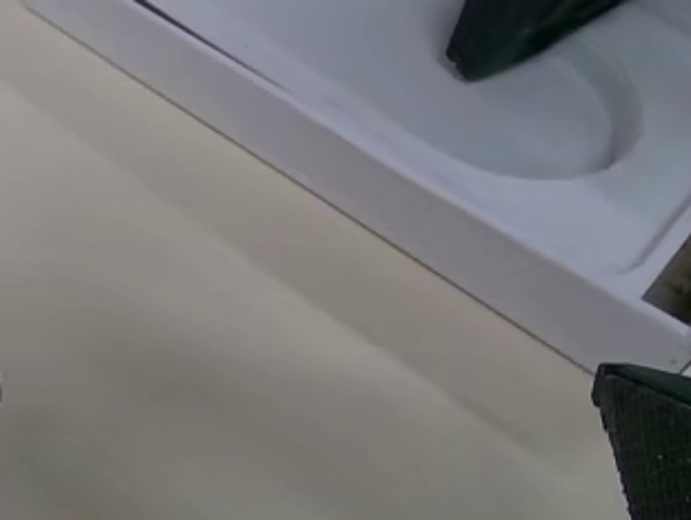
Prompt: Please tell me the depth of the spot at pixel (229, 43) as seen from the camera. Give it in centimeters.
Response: 19.2cm.

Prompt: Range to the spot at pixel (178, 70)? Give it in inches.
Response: 7.8in.

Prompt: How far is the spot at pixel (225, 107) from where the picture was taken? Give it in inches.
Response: 7.8in.

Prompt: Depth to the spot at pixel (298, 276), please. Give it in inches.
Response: 7.1in.

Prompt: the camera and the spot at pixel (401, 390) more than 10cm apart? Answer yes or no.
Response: Yes.

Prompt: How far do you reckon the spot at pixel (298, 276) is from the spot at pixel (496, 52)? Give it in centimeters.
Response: 6.5cm.

